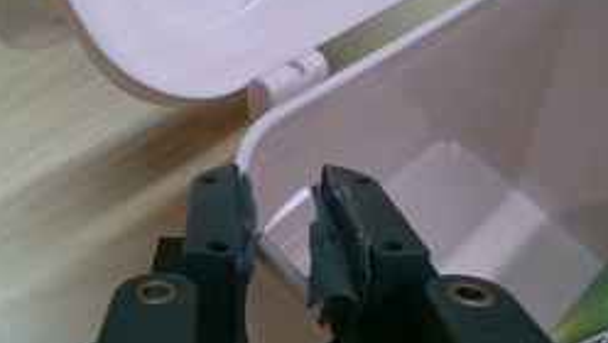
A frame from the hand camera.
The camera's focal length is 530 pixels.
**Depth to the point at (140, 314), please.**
I'd estimate 6 cm.

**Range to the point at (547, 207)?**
I'd estimate 31 cm.

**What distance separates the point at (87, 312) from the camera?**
Roughly 21 cm from the viewpoint.

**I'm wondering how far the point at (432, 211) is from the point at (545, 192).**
~6 cm

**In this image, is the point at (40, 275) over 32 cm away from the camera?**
no

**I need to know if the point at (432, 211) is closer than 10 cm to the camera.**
no

